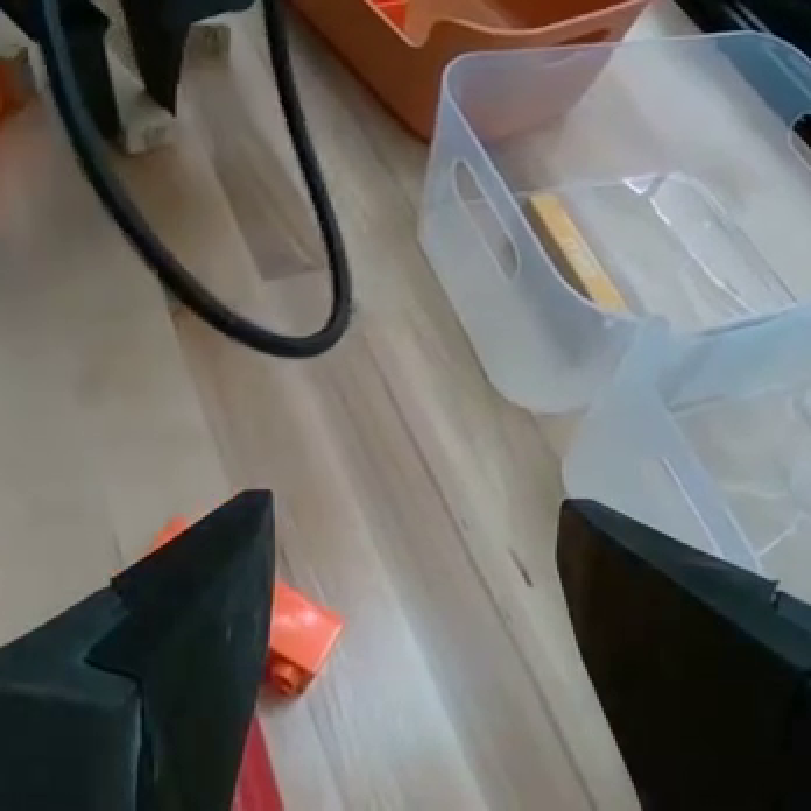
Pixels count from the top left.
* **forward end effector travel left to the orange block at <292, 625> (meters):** 0.095
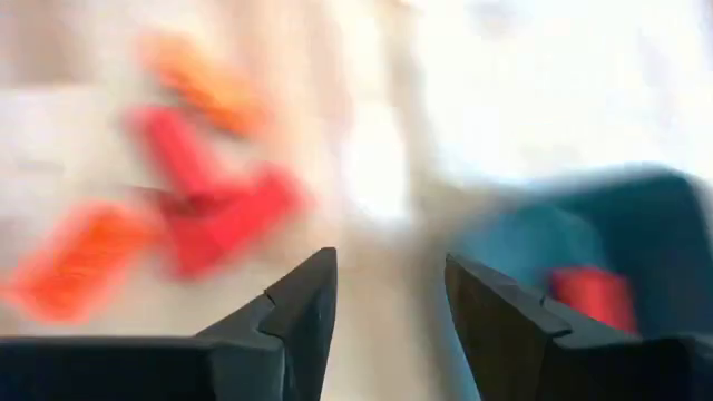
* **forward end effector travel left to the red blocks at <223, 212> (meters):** 0.088
